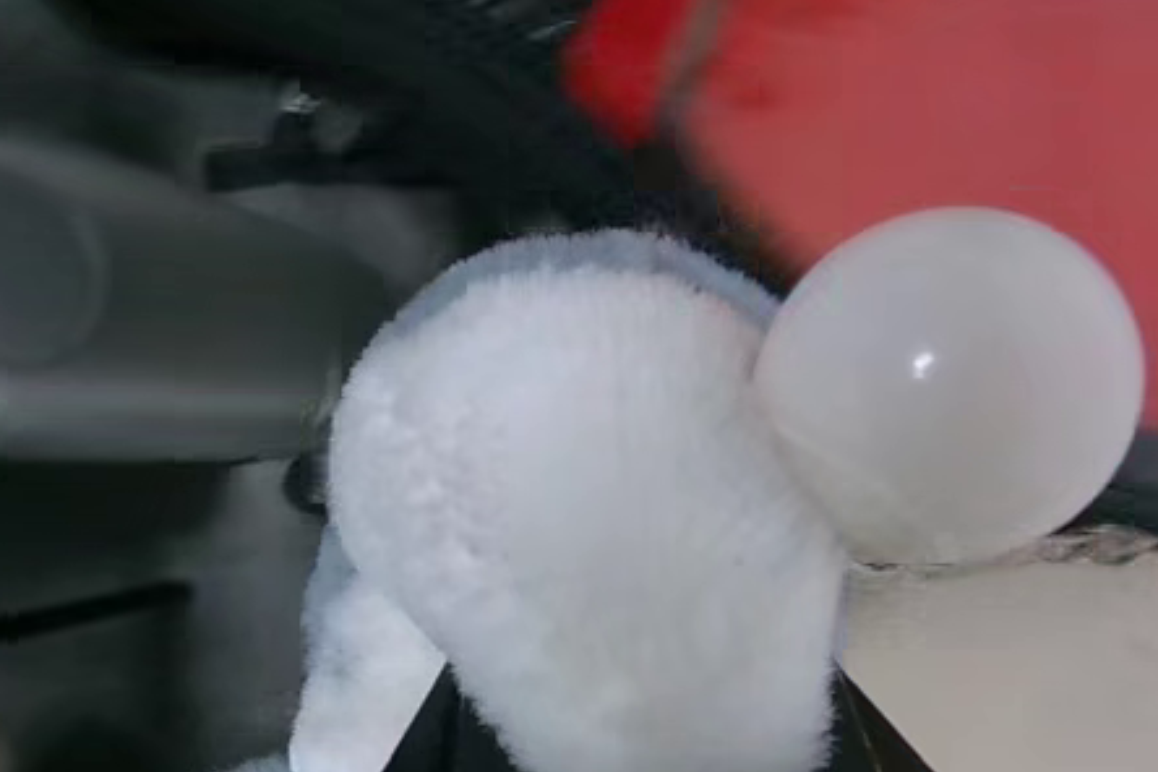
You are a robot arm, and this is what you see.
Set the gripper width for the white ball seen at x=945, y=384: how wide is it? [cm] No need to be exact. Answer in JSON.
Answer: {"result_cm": 2}
